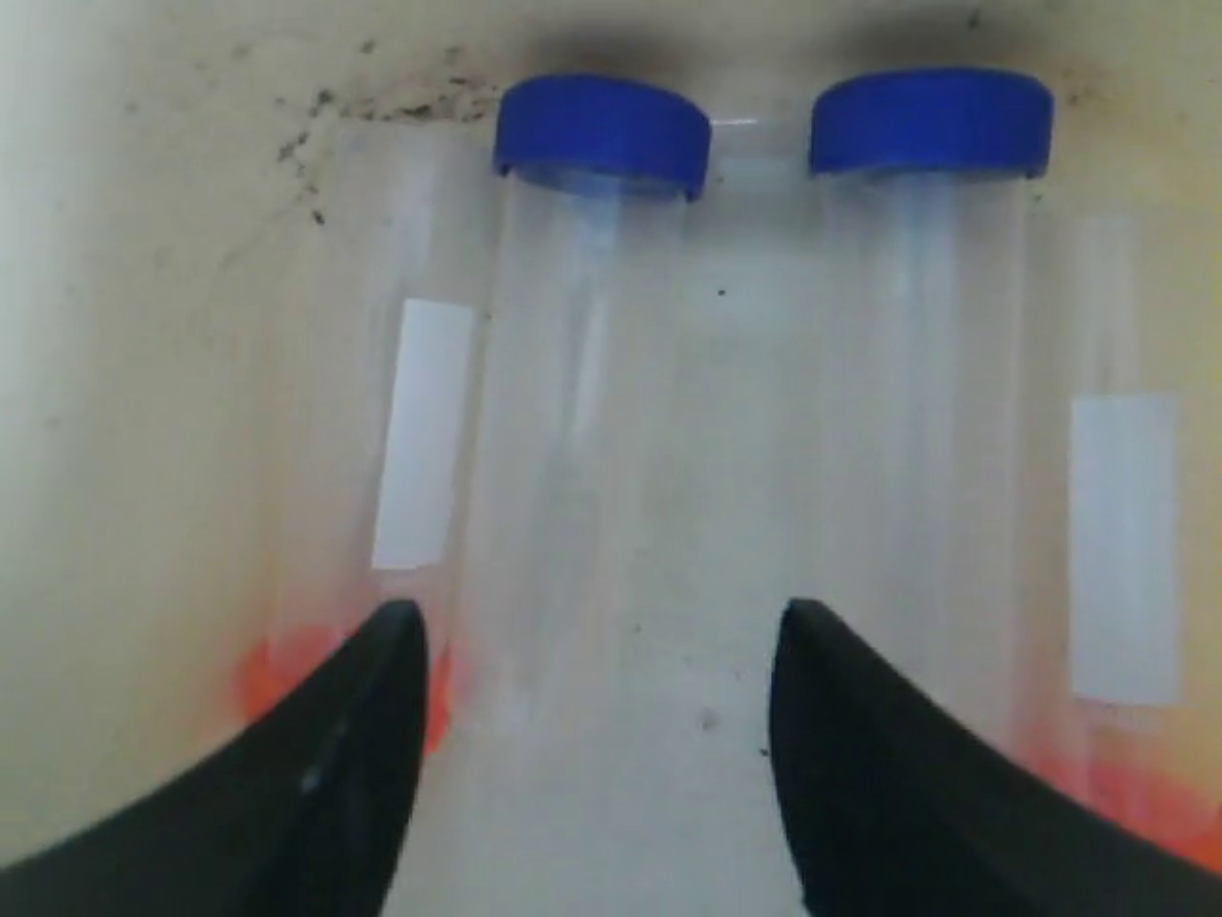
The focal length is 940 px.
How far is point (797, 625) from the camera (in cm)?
10.9
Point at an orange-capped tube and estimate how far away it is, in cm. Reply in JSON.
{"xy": [411, 438], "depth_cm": 15.8}
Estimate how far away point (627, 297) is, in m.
0.162
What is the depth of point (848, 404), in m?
0.157
